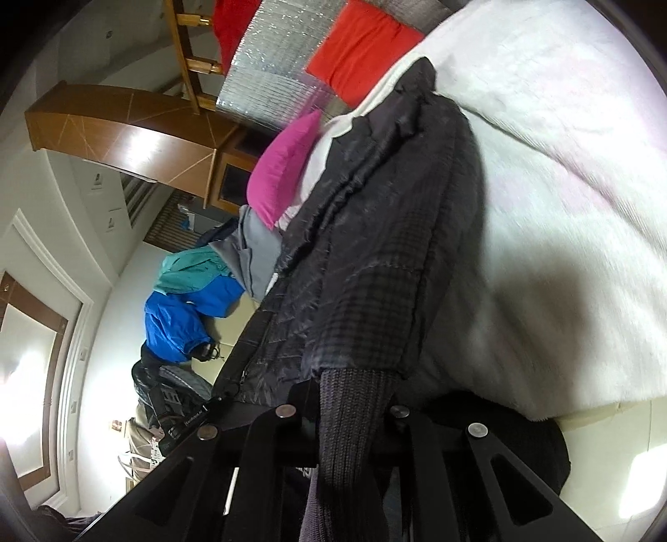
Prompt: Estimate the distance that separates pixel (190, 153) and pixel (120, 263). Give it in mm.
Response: About 3189 mm

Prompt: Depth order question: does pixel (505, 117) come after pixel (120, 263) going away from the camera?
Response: No

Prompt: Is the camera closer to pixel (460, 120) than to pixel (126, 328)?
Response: Yes

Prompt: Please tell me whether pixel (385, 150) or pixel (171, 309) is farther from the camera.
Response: Pixel (171, 309)

